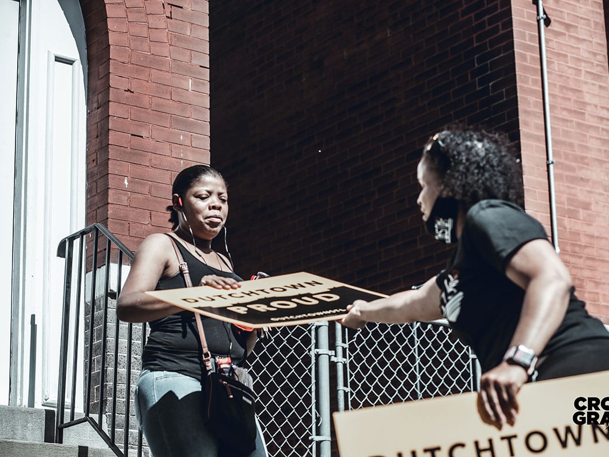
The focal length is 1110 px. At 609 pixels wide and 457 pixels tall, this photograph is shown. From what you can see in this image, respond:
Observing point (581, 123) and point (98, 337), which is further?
point (581, 123)

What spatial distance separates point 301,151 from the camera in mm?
11766

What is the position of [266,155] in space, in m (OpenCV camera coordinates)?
(-0.42, -0.80, 12.20)

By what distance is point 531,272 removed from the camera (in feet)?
9.95

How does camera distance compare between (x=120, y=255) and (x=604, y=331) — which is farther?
(x=120, y=255)

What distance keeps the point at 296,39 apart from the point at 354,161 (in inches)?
67.4

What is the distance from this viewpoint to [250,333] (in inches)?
183

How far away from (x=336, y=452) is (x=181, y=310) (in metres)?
6.74

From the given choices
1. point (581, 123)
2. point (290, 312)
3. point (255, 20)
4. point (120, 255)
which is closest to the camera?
point (290, 312)

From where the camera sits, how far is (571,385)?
3020 millimetres

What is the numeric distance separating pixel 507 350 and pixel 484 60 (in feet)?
23.4

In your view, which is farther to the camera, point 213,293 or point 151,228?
point 151,228

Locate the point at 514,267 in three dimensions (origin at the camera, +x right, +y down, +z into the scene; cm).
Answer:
(58, 11, 307)

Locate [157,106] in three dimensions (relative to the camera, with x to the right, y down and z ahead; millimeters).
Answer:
(-1014, -842, 7674)

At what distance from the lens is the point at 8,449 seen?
5.54 metres

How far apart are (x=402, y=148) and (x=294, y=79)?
6.11ft

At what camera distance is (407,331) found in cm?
1030

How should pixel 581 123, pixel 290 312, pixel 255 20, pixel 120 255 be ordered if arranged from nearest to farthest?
pixel 290 312
pixel 120 255
pixel 581 123
pixel 255 20

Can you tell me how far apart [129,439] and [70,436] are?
50 cm

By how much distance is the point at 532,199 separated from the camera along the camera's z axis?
9.26 meters

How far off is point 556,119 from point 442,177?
6.53 metres

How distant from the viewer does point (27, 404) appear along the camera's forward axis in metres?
6.79

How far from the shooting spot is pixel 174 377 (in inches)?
171
